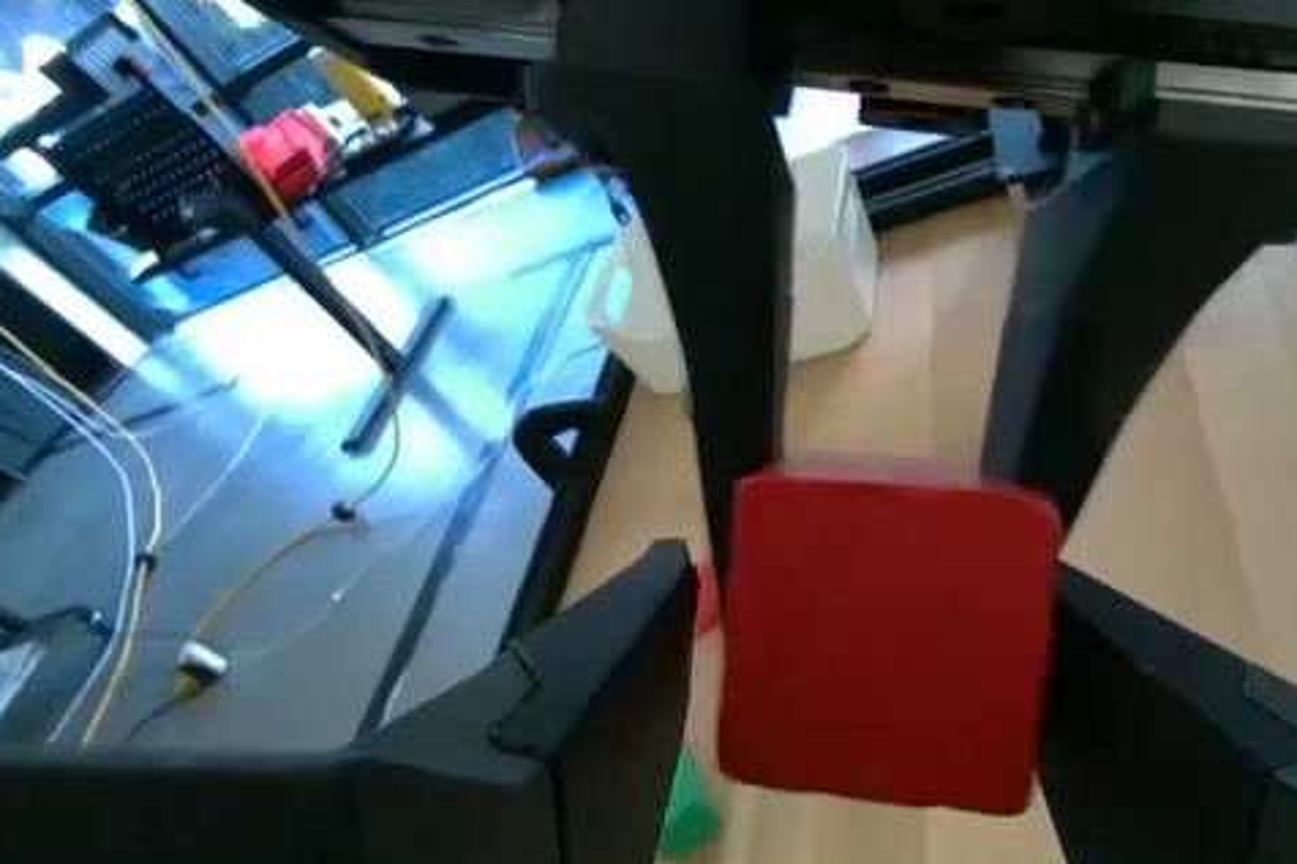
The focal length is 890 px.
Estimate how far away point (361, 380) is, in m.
3.393
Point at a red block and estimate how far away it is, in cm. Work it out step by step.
Pixel: (886, 617)
Endpoints: (726, 613), (1051, 651)
Apparent size = √((1051 - 726)² + (651 - 613)²) = 327 px
Physical size ≈ 3.3 cm
Distance from the camera = focal length · physical size / apparent size = 890 · 3.3 / 327 = 9.0 cm
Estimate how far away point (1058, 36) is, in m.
0.111
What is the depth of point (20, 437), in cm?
418.7
